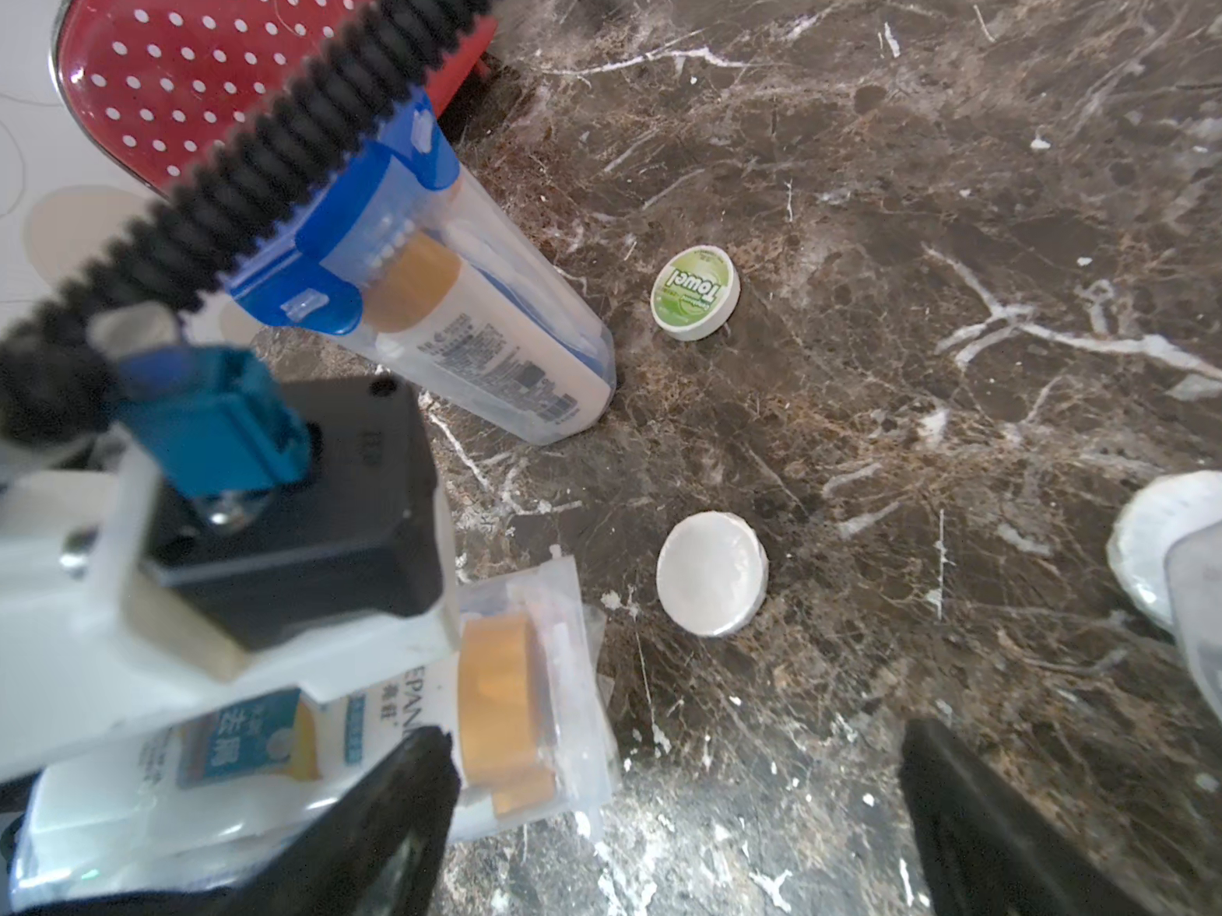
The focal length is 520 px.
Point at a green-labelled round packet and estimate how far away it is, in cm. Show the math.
Location: (692, 299)
Endpoints: (657, 321), (732, 265)
Size in the image = √((732 − 657)² + (321 − 265)²) = 94 px
Real size ≈ 4.4 cm
Depth = focal length × real size ÷ size in the image = 520 × 4.4 ÷ 94 = 24.3 cm
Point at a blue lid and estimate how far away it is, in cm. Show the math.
Location: (298, 283)
Endpoints: (266, 324), (450, 146)
Size in the image = √((450 − 266)² + (324 − 146)²) = 256 px
Real size ≈ 7.8 cm
Depth = focal length × real size ÷ size in the image = 520 × 7.8 ÷ 256 = 15.8 cm
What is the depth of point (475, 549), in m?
0.281
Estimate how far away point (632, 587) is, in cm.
23.0
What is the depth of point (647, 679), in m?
0.214
